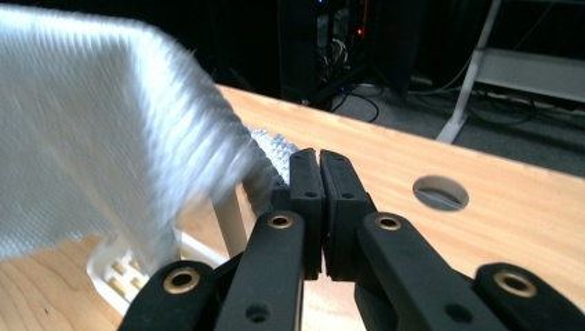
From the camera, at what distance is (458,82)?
5.390ft

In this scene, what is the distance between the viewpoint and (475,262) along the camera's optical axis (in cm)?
22.6

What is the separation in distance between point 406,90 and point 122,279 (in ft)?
4.649

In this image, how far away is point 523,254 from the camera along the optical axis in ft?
0.749

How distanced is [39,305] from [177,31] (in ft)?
4.286

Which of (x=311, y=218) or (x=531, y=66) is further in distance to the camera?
(x=531, y=66)

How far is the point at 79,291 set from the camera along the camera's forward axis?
23.0cm

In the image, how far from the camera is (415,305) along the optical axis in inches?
1.92

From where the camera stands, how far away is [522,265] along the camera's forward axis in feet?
0.726

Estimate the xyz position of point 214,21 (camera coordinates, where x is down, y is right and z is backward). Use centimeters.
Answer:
(-61.6, -33.1, -127.7)

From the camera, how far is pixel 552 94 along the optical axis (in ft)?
3.830

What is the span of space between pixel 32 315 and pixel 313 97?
1.451 m

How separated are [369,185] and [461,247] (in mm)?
96

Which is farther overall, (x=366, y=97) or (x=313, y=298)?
(x=366, y=97)

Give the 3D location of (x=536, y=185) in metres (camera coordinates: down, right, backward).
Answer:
(0.019, 0.232, -0.283)

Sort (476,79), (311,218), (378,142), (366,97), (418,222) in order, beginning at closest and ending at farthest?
(311,218) → (418,222) → (378,142) → (476,79) → (366,97)

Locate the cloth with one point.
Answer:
(104, 117)

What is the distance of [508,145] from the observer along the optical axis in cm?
133.2
